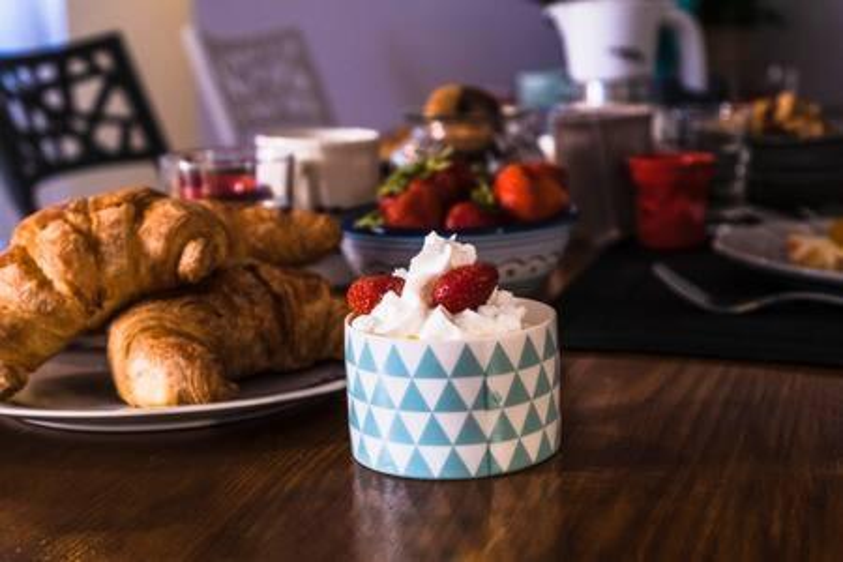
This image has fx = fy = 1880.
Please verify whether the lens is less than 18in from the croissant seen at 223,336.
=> no
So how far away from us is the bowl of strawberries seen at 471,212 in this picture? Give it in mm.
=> 1150mm
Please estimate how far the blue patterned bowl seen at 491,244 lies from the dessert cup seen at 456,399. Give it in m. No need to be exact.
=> 0.27m
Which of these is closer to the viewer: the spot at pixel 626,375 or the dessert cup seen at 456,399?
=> the dessert cup seen at 456,399
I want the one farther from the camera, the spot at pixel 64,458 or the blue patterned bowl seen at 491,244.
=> the blue patterned bowl seen at 491,244
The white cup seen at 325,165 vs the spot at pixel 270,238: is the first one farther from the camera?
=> yes
